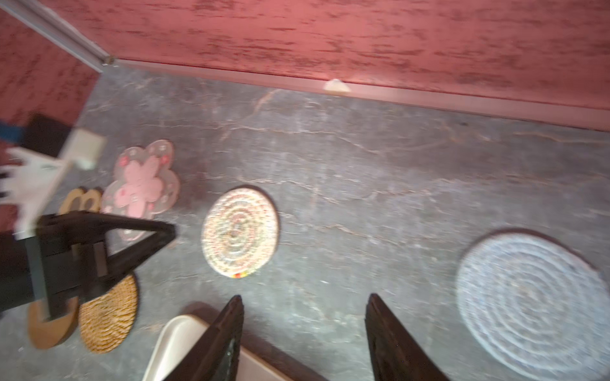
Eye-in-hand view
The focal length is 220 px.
In terms of distance to the camera, between the spot at (465, 135) and the spot at (53, 152) the larger belongs to the spot at (465, 135).
The spot at (369, 313) appears at a camera distance of 0.089 metres.
In camera coordinates, the spot at (350, 207) has a depth of 0.250 metres.
Along the camera's viewing axis, the spot at (470, 78) is 0.237 metres out.
The distance between the camera and the spot at (280, 295) comes out to 0.251 metres.
The Euclidean distance from the spot at (350, 207) to the spot at (280, 295) measures 0.124 metres.
From where the picture was taken, the spot at (392, 151) is about 0.252 metres away.
The distance separating the spot at (369, 313) and the spot at (465, 135) is roughly 0.230 metres.
